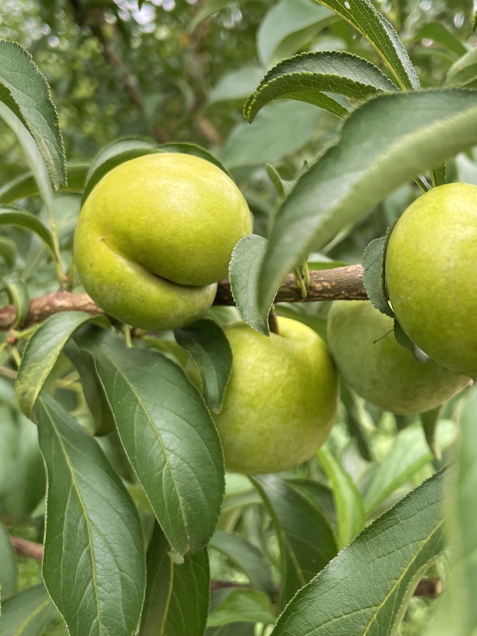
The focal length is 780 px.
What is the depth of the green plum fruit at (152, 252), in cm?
18.9
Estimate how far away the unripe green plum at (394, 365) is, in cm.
20.3
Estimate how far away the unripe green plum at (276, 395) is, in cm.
20.5
